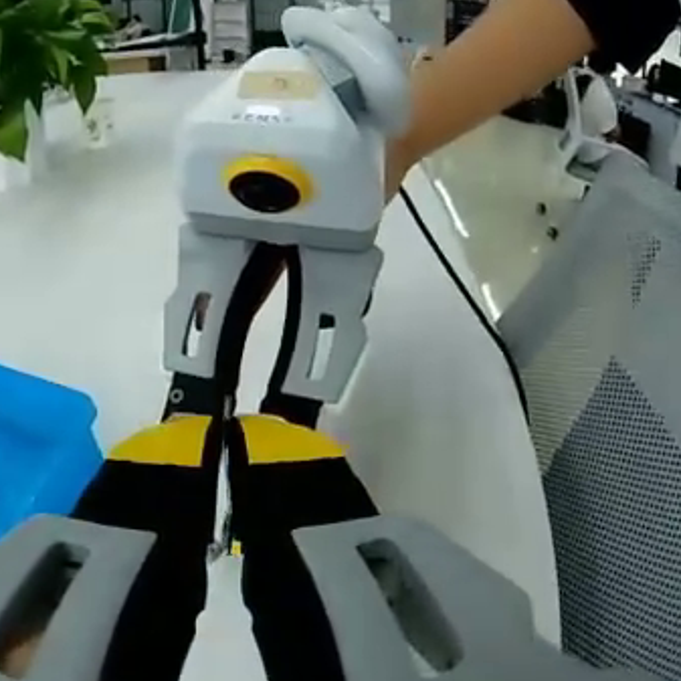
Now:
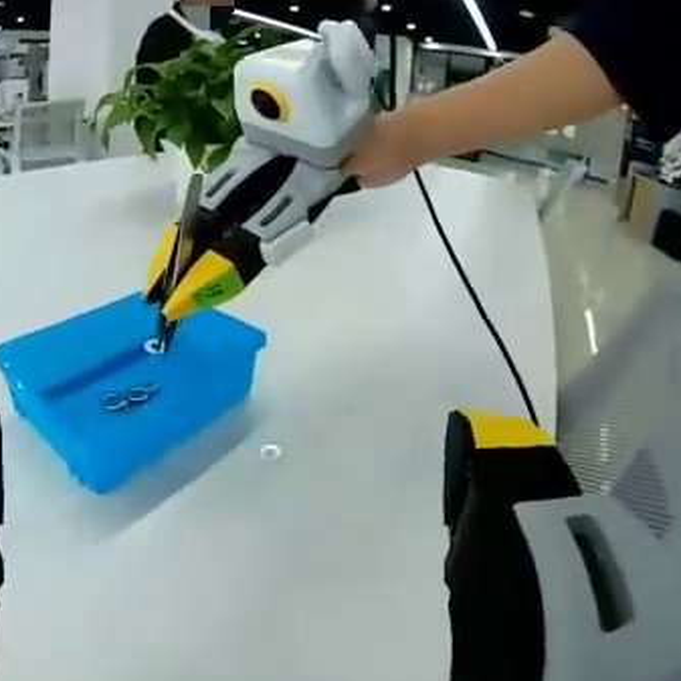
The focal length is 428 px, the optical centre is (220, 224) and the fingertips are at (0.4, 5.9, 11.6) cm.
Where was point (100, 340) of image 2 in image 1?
out of view
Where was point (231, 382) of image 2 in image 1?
[72, 478]
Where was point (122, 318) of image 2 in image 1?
out of view
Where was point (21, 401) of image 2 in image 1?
out of view
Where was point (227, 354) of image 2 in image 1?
[54, 433]
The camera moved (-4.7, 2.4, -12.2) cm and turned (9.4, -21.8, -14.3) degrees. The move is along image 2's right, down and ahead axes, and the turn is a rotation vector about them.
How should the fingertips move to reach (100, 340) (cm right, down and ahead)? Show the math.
In image 1: out of view, so can't triangulate
Depth ~ 32.9 cm
Right of the camera ~ -9.8 cm
Down from the camera ~ 9.5 cm
Offset = (right, down, depth) - fingertips = (-9.8, 9.5, 32.9) - (0.4, 5.9, 11.6) = (-10.2, 3.6, 21.3) cm
Between the fingers? no
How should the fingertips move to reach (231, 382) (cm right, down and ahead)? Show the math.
In image 1: (72, 478)
Lens distortion: too large to triangulate
Depth ~ 29.1 cm
Right of the camera ~ 0.8 cm
Down from the camera ~ 11.4 cm
Offset = (right, down, depth) - fingertips = (0.8, 11.4, 29.1) - (0.4, 5.9, 11.6) = (0.4, 5.5, 17.5) cm
Between the fingers? no
